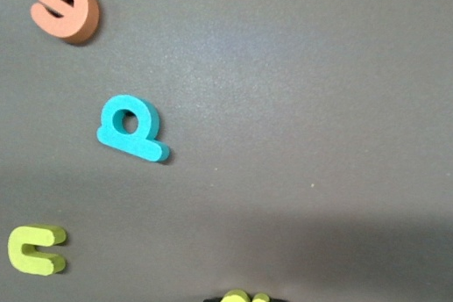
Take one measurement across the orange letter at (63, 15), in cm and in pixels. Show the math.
Actual size ≈ 2.9 cm
Endpoints: (31, 15), (100, 15)
Size in the image = 100 - 31 = 69 px
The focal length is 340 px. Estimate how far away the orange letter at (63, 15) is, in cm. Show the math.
Distance = focal length * actual size / size in the image = 340 * 2.9 / 69 = 14.3 cm
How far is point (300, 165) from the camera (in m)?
0.150
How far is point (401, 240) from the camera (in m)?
0.149
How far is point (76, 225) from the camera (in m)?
0.166
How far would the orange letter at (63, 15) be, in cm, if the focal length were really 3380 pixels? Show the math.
Distance = focal length * actual size / size in the image = 3380 * 2.9 / 69 = 142.1 cm
